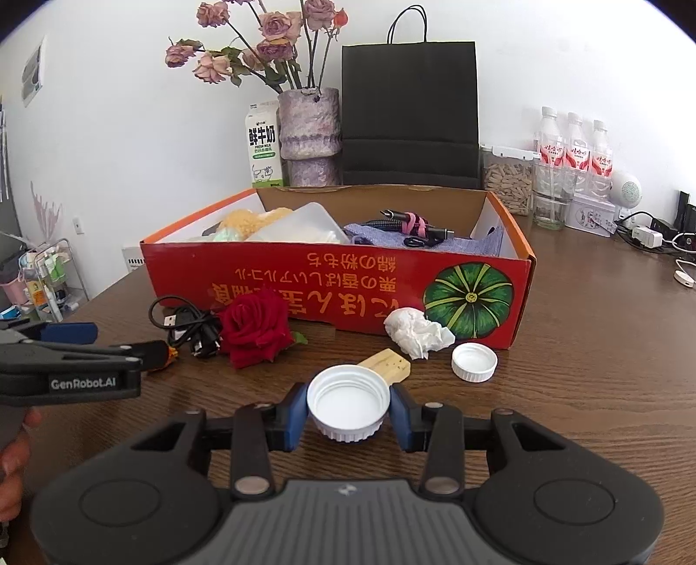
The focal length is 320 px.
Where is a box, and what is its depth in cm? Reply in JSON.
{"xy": [349, 287], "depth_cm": 22.0}
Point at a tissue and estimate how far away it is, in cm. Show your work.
Location: (419, 336)
Edges: (393, 310), (437, 350)
Apparent size = √((437 - 393)² + (350 - 310)²) = 59 px
Physical size ≈ 3.9 cm
Distance = focal length · physical size / apparent size = 320 · 3.9 / 59 = 21.2 cm
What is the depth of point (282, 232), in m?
0.25
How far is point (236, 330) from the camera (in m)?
0.21
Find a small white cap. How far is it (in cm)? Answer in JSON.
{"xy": [474, 361], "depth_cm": 20.0}
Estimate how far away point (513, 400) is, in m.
0.18
